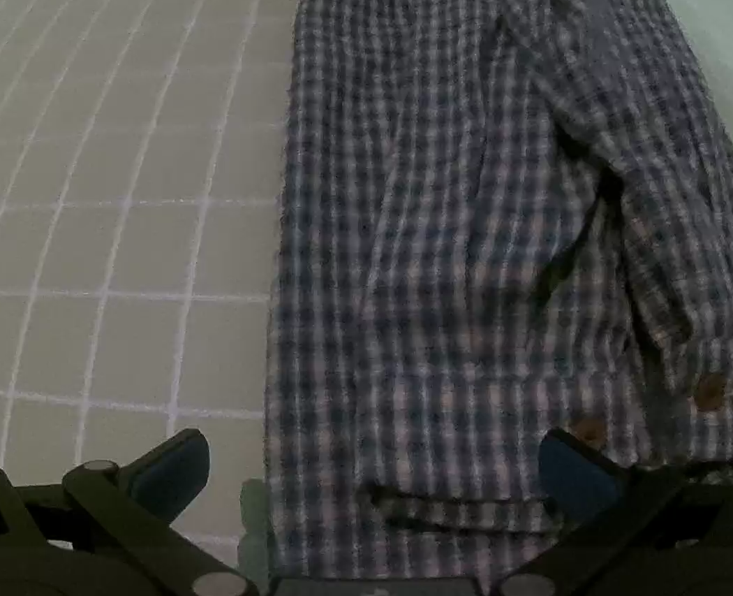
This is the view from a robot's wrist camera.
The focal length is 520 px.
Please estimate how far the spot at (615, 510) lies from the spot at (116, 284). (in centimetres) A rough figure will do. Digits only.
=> 20
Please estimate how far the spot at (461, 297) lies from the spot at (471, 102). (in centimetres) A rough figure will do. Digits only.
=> 10
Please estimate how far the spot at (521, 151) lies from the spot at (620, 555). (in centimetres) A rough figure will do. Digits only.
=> 17
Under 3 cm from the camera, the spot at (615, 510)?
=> no
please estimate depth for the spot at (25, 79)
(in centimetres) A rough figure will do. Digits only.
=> 26
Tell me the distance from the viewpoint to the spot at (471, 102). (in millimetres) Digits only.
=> 219
